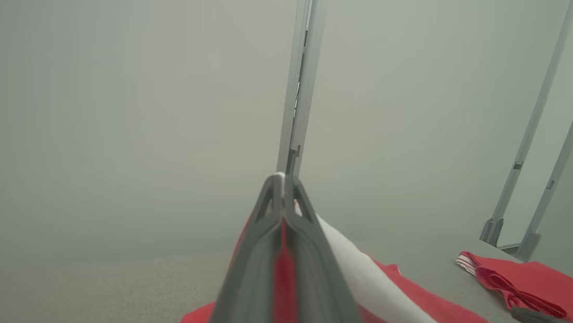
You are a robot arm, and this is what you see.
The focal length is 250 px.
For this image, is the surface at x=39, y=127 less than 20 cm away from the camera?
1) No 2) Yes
1
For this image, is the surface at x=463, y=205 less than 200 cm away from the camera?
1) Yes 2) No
1
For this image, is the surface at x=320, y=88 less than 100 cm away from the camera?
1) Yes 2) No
1
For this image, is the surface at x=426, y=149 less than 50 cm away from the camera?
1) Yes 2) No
2
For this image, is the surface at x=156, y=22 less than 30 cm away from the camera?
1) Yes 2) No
2
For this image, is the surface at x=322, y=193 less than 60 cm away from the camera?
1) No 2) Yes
1
